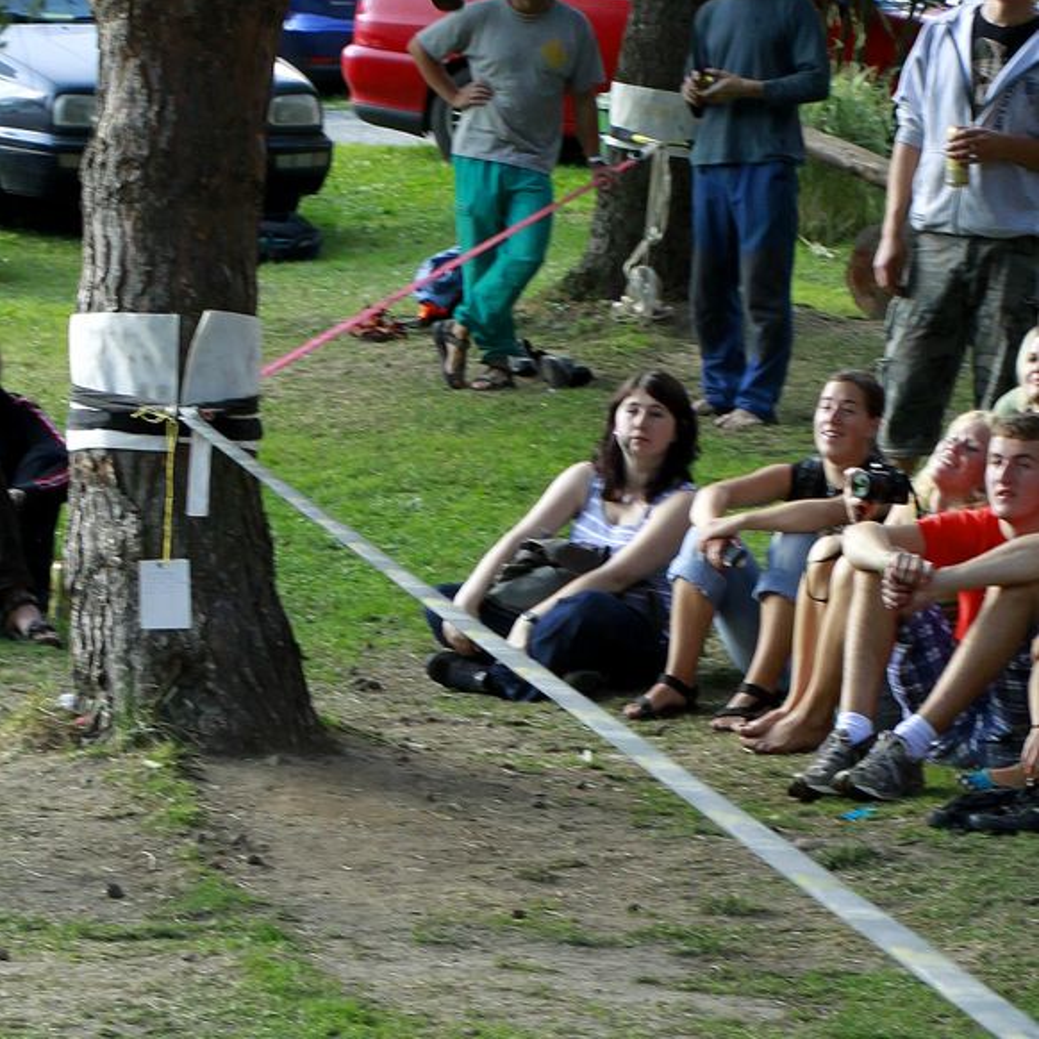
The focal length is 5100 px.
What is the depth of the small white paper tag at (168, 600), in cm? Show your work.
Edges: (165, 559), (165, 632)
Physical size ≈ 16.4 cm
Apparent size = 632 - 559 = 73 px
Depth = focal length × physical size / apparent size = 5100 × 16.4 / 73 = 1145.8 cm
